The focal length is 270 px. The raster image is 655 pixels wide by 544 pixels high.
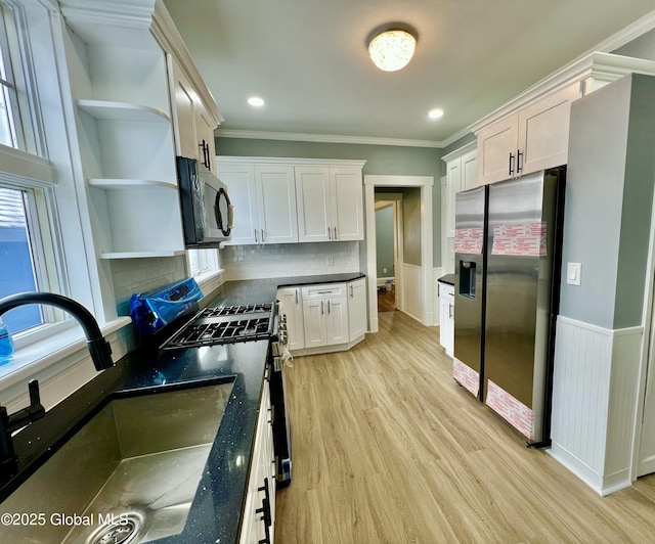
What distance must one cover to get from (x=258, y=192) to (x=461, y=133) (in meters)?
2.73

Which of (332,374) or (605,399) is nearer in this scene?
(605,399)

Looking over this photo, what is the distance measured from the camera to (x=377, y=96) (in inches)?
100

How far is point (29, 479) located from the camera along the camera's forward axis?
598 mm

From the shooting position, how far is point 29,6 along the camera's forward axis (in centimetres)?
92

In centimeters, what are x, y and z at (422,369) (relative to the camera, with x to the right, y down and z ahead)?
(96, 100, 271)

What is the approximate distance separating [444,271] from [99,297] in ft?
13.0

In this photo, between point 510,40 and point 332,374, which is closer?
point 510,40

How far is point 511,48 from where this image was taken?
6.37 ft

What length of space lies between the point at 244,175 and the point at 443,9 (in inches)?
88.7

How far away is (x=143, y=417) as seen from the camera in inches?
36.4

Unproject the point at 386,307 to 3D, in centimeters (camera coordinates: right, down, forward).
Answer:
(115, 69, 518)

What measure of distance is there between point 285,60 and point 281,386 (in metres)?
2.30

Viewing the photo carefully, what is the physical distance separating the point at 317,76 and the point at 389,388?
9.05ft

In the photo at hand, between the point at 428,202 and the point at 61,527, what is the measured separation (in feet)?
13.8

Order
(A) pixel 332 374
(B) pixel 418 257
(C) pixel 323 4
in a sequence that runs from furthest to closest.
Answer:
(B) pixel 418 257 > (A) pixel 332 374 > (C) pixel 323 4

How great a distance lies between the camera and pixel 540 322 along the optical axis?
5.20ft

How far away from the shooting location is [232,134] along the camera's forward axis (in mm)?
3229

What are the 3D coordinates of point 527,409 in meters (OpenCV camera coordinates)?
(1.25, 0.86, 1.67)

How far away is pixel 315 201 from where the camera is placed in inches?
128

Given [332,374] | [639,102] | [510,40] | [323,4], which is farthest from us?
[332,374]

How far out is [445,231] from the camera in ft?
12.7

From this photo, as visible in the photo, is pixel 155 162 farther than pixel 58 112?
Yes
